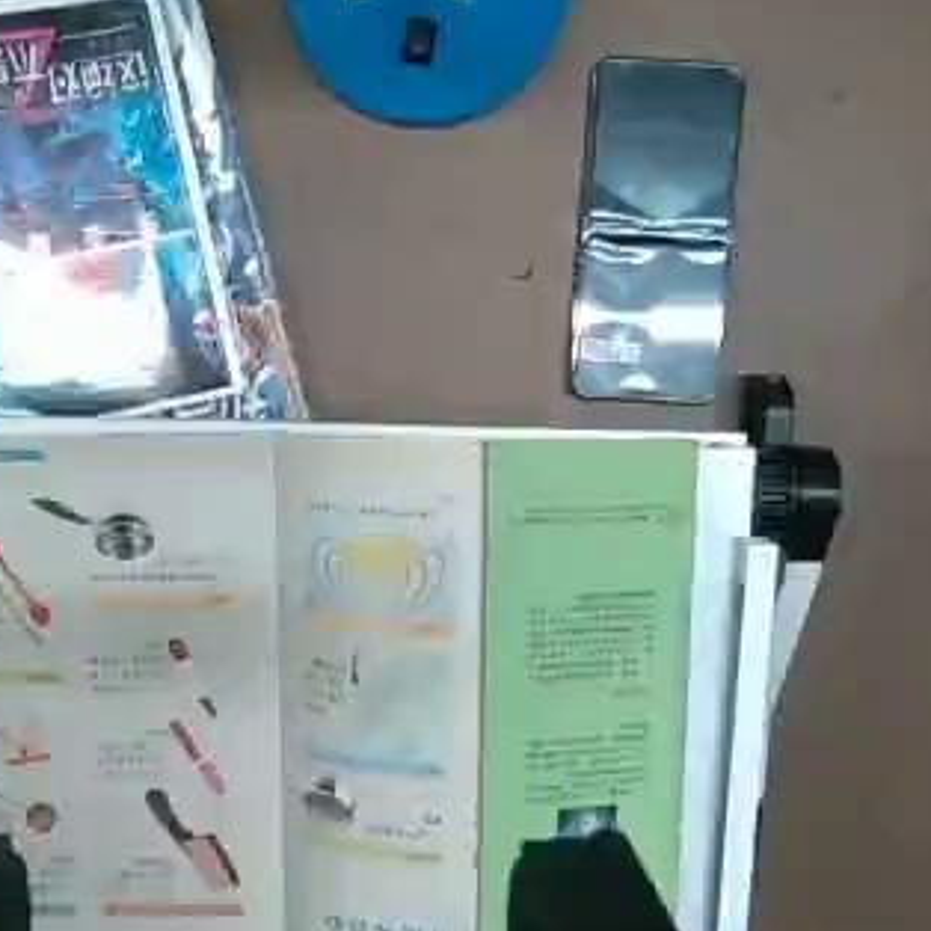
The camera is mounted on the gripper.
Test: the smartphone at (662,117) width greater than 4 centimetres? yes
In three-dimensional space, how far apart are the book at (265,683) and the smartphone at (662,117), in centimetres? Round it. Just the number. 34
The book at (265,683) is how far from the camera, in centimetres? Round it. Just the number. 48
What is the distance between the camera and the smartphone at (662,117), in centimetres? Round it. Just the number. 57
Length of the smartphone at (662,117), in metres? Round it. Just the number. 0.17
